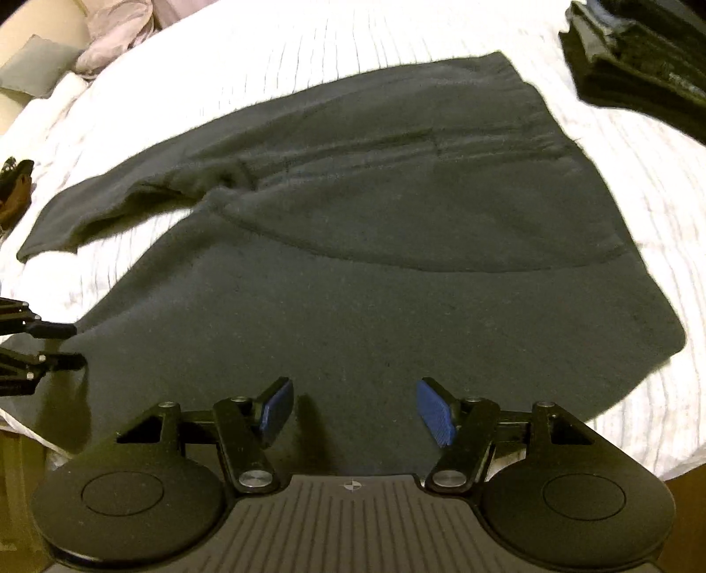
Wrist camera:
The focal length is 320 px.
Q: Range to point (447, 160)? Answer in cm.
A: 19.3 cm.
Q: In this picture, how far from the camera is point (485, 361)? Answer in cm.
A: 15.0 cm.
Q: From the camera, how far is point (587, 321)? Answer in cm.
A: About 14.1 cm.
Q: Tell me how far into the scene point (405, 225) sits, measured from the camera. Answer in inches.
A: About 7.4 in from the camera.
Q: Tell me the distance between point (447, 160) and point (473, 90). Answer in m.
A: Estimated: 0.091 m.
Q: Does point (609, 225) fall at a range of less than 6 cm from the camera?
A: no
